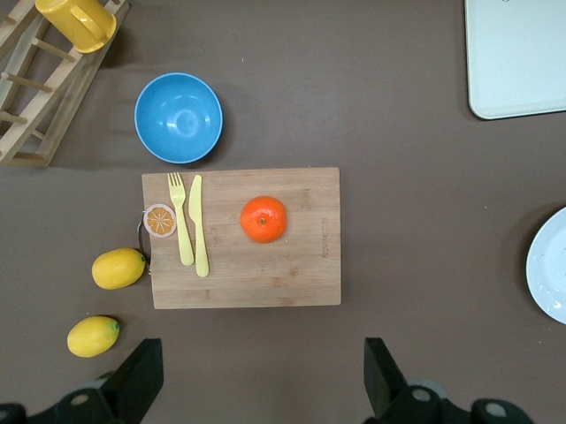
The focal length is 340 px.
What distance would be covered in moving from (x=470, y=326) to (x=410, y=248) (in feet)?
0.601

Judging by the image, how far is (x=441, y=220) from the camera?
1.921 ft

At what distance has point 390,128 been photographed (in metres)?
0.566

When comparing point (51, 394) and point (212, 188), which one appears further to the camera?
point (51, 394)

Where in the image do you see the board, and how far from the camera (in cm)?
(256,278), 58.9 cm

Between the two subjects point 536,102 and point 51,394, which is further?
point 51,394

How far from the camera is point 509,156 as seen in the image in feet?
1.871

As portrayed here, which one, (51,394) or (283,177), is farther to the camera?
(51,394)

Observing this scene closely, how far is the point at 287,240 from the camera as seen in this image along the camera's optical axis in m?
0.581

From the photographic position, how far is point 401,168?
22.63 inches

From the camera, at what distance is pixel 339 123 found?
0.566 m

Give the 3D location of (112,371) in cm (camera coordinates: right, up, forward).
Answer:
(-32.0, -28.8, 62.9)

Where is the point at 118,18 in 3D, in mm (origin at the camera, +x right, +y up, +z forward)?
(-265, 311, 536)

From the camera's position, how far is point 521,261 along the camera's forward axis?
1.948 ft

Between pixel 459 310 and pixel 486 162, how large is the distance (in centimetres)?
26.1

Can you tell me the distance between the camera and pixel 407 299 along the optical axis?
604 mm

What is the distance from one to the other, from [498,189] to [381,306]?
0.283m

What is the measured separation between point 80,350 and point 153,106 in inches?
16.51
